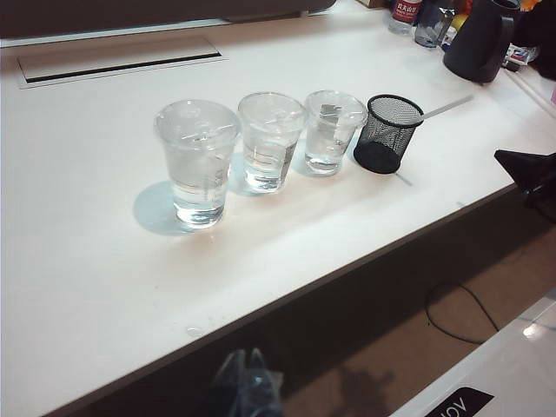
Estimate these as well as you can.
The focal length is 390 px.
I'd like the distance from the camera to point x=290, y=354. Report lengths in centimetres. 118.7 centimetres.
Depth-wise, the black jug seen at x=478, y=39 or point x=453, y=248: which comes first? The black jug seen at x=478, y=39.
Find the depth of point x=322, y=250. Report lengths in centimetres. 53.4 centimetres.
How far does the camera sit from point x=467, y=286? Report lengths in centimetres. 147.5 centimetres.
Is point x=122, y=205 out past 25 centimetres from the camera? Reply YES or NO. YES.
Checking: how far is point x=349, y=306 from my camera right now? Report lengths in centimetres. 133.4 centimetres.
